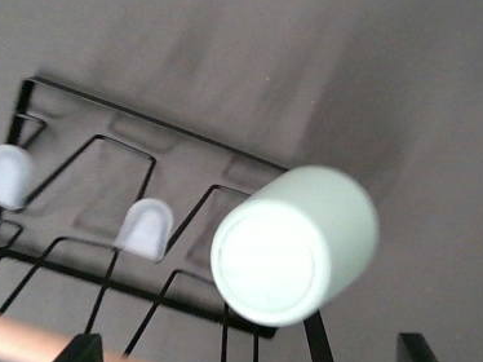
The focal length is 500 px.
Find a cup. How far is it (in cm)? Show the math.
Position in the image: (300, 241)
Opposite edges: (256, 194), (333, 295)
Span in the image = sqrt((333 - 256)**2 + (295 - 194)**2) = 127 px
Physical span ~ 5.7 cm
Distance from the camera = focal length * physical span / span in the image = 500 * 5.7 / 127 = 22.4 cm
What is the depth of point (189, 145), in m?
0.355
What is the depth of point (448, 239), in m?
0.394
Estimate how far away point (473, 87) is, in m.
0.363
